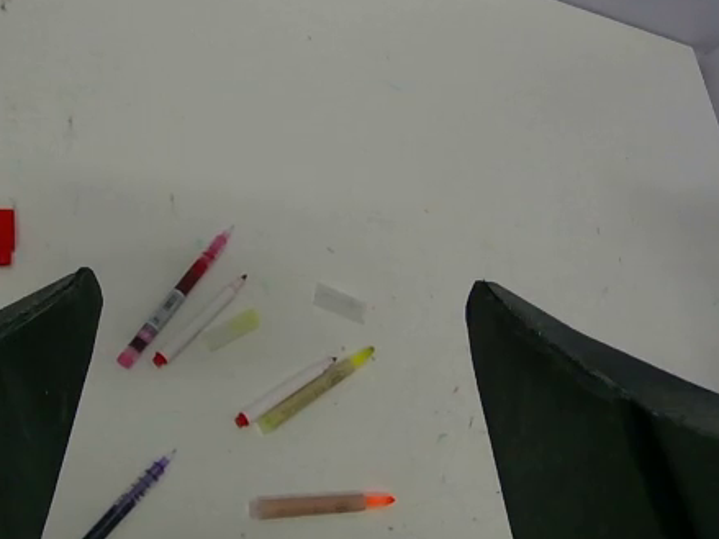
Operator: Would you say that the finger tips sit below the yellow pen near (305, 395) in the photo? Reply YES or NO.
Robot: NO
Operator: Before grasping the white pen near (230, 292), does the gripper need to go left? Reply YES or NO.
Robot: YES
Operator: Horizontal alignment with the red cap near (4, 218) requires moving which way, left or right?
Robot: left
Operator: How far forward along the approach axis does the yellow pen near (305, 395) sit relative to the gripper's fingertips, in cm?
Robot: 10.6
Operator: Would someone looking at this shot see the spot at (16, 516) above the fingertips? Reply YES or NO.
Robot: NO
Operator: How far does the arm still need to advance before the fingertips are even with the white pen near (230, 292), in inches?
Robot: 6.3
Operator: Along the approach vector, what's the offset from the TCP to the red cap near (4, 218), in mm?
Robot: 163
